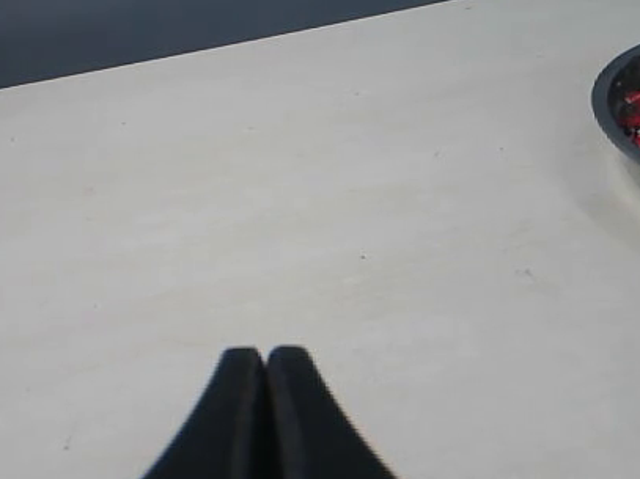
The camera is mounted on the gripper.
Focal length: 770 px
Is pixel x=362, y=272 more remote from the camera than pixel x=19, y=44? Return JSON. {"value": false}
Is pixel x=348, y=187 more than 11 in from where the picture was taken? Return JSON. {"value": true}
How far is pixel x=13, y=405 from me, looking through this camera, in inches? Return JSON. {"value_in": 14.3}
